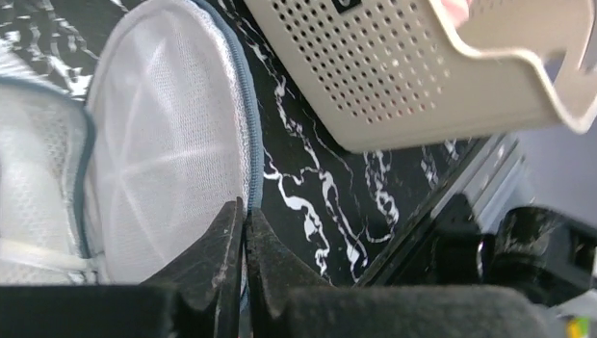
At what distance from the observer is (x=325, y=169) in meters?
0.410

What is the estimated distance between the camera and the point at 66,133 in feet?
0.666

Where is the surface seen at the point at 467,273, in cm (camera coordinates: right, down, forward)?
(17.1, 10.7, 45.0)

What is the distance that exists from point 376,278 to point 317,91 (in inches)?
7.75

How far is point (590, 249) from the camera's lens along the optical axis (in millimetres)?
399

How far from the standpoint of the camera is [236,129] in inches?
5.58

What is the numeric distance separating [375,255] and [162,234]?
0.310m

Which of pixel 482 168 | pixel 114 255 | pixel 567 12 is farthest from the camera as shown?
pixel 482 168

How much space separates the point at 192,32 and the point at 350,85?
0.705 ft

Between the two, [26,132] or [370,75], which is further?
[370,75]

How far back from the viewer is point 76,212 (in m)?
0.215

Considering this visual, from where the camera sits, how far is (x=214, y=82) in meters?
0.146

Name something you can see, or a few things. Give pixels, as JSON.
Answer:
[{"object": "round white mesh laundry bag", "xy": [166, 121]}]

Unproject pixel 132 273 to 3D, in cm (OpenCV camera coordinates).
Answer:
(-7.5, 4.7, 18.1)

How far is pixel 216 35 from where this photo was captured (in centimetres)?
14.5

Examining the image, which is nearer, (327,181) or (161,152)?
(161,152)

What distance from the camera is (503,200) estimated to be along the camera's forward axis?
2.105 ft

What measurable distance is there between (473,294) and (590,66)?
1.381 feet
